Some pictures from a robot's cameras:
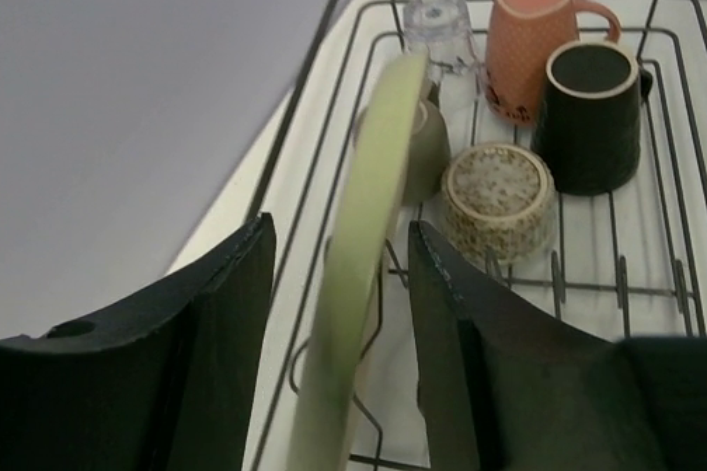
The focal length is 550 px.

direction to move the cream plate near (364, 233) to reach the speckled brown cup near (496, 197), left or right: right
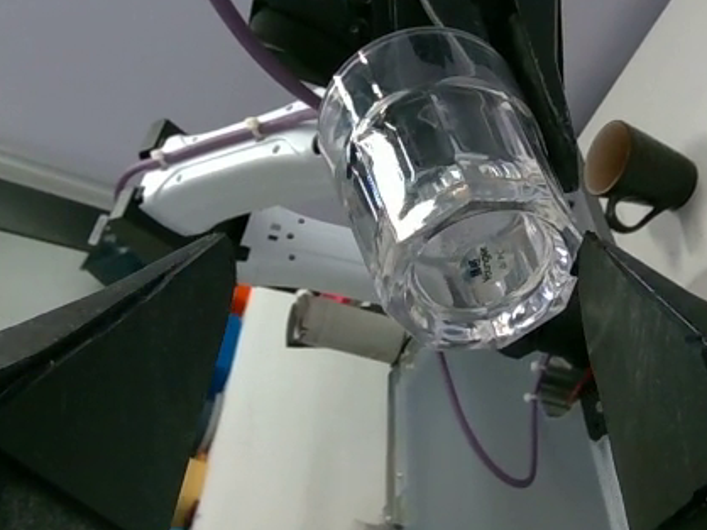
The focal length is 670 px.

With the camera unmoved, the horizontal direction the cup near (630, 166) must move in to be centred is left.
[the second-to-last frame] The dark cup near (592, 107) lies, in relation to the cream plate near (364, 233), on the right side of it in the image.
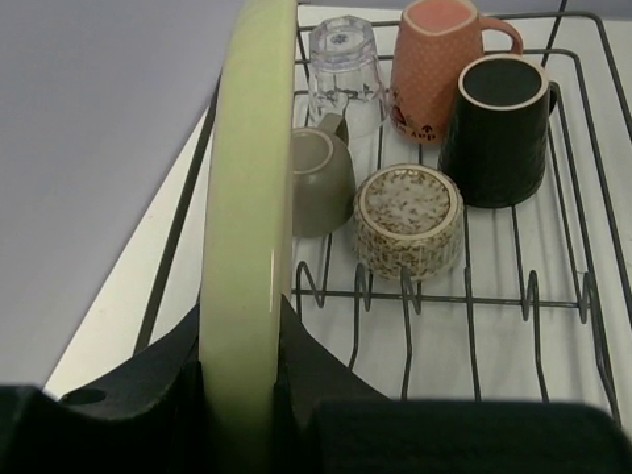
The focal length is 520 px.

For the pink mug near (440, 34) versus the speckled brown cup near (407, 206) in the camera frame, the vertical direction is up.
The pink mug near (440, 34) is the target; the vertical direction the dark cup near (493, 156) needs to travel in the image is up.
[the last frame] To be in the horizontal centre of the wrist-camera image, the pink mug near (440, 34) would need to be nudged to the left.
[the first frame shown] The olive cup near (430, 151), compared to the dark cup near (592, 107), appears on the left side in the image.
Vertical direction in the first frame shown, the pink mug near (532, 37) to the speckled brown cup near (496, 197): down.
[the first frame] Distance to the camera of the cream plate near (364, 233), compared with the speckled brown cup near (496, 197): closer.
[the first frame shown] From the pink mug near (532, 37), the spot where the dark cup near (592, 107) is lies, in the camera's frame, 21 millimeters right, 49 millimeters down and 42 millimeters back.
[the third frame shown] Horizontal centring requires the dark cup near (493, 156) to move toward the left.
